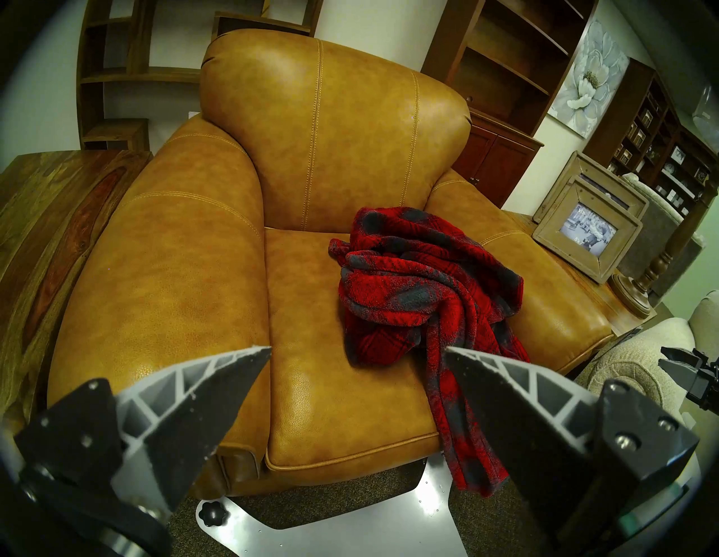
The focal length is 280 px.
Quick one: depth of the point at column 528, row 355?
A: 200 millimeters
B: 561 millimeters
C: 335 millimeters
B: 561 millimeters
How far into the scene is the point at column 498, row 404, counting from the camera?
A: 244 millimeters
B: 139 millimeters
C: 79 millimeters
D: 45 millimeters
C: 79 millimeters
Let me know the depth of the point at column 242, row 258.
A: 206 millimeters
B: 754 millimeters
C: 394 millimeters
C: 394 millimeters
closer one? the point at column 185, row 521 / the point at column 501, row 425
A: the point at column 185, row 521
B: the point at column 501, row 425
B: the point at column 501, row 425
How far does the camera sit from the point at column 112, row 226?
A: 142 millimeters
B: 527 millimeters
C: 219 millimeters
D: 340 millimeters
D: 340 millimeters
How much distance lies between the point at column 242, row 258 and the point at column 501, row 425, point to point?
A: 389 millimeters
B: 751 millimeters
A: 389 millimeters
